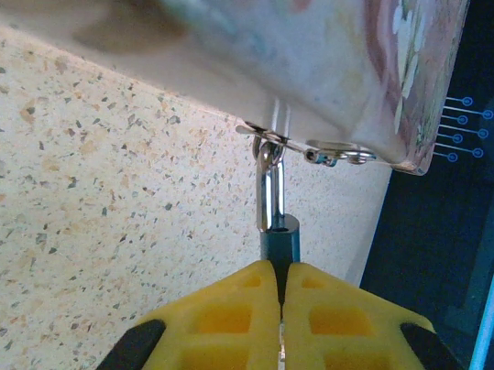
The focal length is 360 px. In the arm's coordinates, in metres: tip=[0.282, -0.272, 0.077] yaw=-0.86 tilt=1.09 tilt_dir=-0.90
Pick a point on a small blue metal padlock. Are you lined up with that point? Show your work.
Small blue metal padlock: at (280, 243)
Going straight down, the gripper lands at: (108, 205)
Gap right in the picture ~ 0.001 m
Gap up in the picture ~ 0.011 m, ignoring height (the point only appears below the landing spot because of the viewpoint)
Picture right, in the arm's axes = (cos(yaw), sin(yaw)) = (cos(-0.86), sin(-0.86)) = (0.652, -0.758)
Picture up, in the arm's axes = (-sin(yaw), cos(yaw)) = (0.758, 0.652)
Move = gap right * picture right + gap up * picture up = 0.001 * (0.652, -0.758) + 0.011 * (0.758, 0.652) = (0.009, 0.006) m
New position = tip + move = (0.282, -0.272) + (0.009, 0.006) = (0.291, -0.266) m
Distance to move = sqrt(0.009**2 + 0.006**2) = 0.011 m
Lined up (within 0.02 m)? 0.011 < 0.02, so yes
